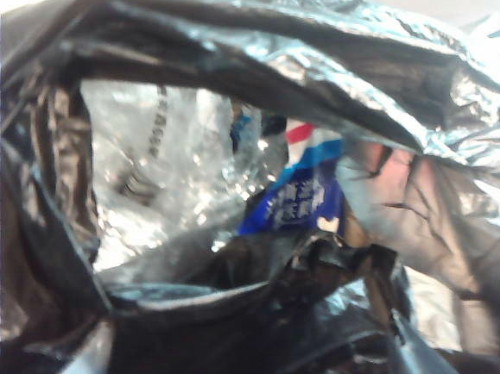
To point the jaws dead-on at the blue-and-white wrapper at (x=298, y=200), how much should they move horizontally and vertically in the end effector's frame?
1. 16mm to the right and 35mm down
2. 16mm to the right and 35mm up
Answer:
1
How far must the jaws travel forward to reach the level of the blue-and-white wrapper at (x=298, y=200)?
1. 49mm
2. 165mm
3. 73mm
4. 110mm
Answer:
4
